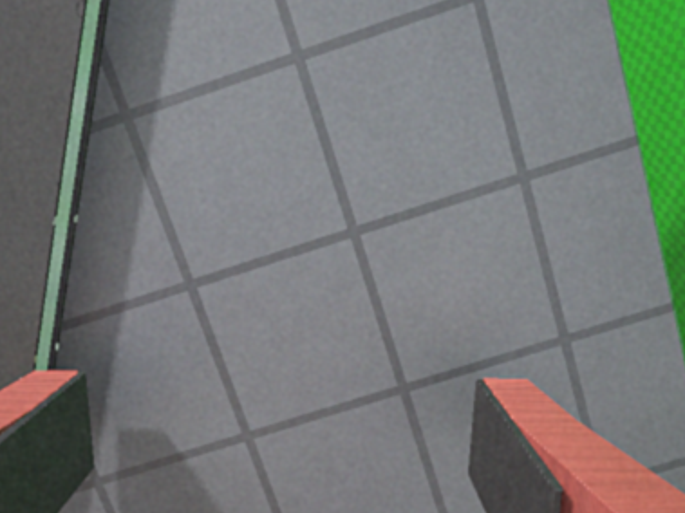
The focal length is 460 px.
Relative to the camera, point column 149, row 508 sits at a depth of 4.6 inches.
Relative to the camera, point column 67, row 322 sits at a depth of 4.2 inches.
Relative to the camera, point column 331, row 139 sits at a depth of 4.1 inches.
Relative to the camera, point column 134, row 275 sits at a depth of 4.2 inches.
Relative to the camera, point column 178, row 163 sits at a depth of 4.1 inches.
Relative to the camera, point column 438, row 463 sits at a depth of 4.6 inches.
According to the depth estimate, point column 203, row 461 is 4.5 inches from the camera.
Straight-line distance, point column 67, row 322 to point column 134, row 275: 0.8 inches.
